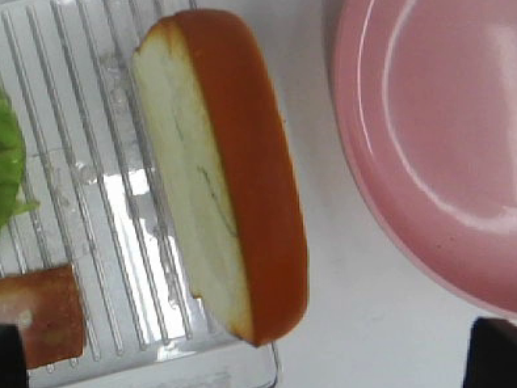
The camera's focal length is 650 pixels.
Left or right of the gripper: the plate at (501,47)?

right

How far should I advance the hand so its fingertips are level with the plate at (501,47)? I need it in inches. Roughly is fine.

7

